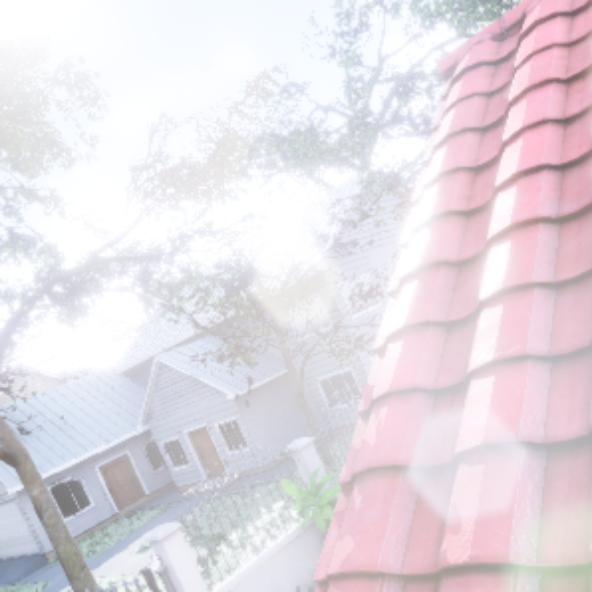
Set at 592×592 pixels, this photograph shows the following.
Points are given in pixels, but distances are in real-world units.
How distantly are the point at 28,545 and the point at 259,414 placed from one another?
1146cm

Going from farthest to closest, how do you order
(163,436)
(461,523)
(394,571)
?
(163,436)
(394,571)
(461,523)

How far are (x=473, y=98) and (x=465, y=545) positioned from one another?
3045 millimetres

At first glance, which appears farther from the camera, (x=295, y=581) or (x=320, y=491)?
(x=320, y=491)

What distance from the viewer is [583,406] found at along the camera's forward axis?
80.9 inches

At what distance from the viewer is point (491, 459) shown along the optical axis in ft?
6.99

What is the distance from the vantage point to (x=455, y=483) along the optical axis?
222 centimetres

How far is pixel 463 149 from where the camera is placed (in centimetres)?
375

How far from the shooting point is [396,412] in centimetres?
269

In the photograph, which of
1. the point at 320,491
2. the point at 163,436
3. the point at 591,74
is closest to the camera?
the point at 591,74

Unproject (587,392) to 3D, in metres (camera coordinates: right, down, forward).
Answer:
(1.02, 0.34, 2.08)

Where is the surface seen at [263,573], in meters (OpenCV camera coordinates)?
(-0.53, 4.81, 10.69)

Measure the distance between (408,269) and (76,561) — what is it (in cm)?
1599

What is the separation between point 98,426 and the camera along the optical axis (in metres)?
29.1

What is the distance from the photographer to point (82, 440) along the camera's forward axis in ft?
92.2

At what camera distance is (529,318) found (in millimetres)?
2447

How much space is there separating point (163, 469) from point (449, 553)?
97.0ft

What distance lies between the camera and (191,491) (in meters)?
25.4

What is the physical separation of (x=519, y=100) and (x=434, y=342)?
1.66 metres

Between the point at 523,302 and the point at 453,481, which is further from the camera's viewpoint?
the point at 523,302

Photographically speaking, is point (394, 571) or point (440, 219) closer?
point (394, 571)

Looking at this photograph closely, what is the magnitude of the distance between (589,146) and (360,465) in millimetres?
1837

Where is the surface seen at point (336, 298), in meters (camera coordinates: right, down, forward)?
(1.62, 0.20, 23.41)
